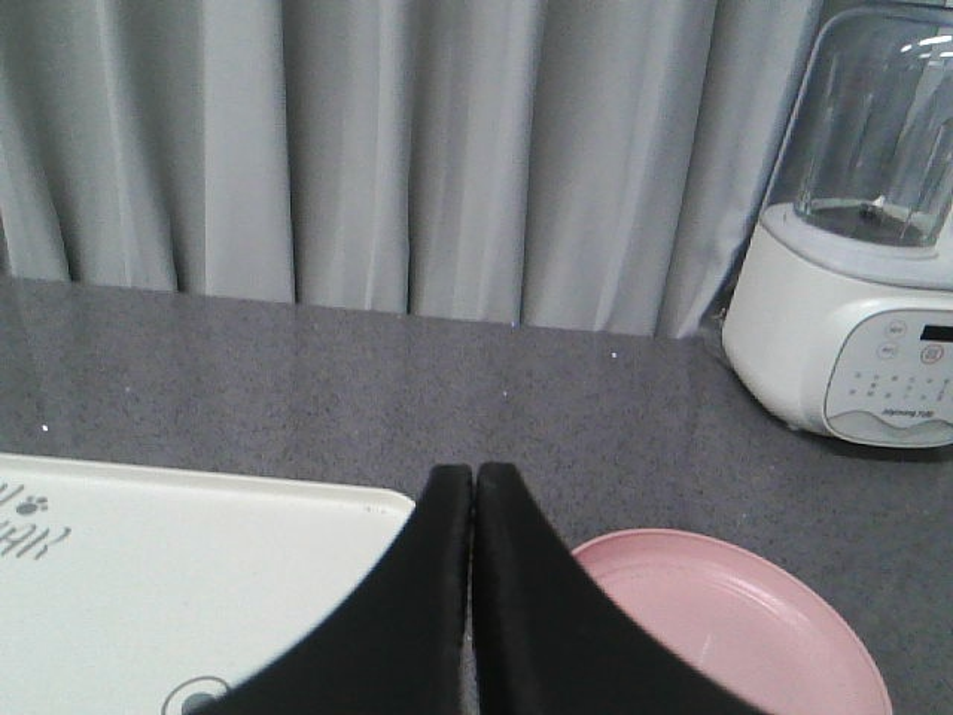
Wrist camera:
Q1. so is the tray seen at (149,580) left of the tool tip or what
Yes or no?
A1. yes

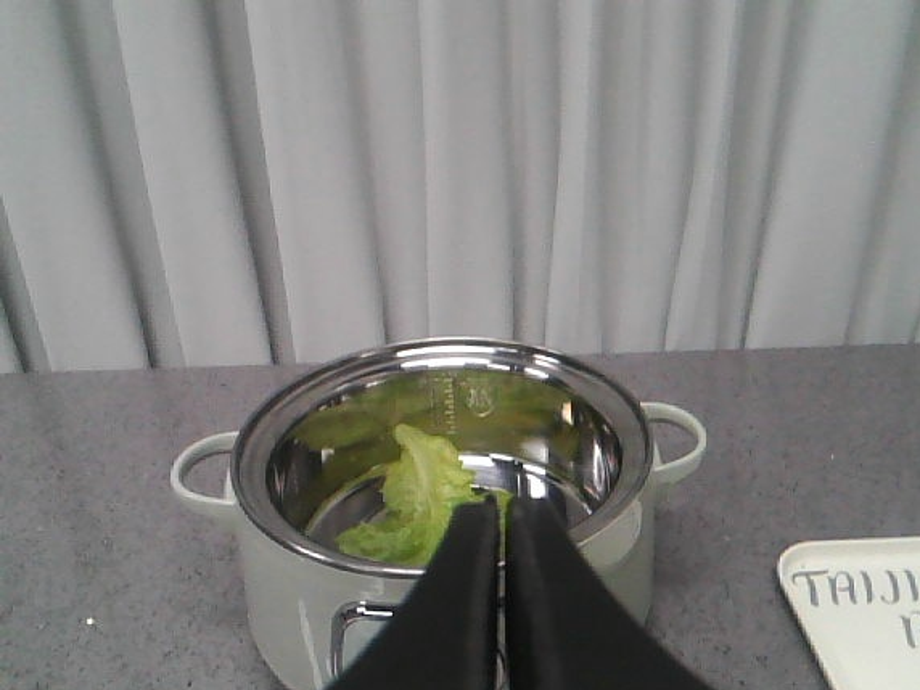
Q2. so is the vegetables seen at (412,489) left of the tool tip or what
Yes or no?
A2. yes

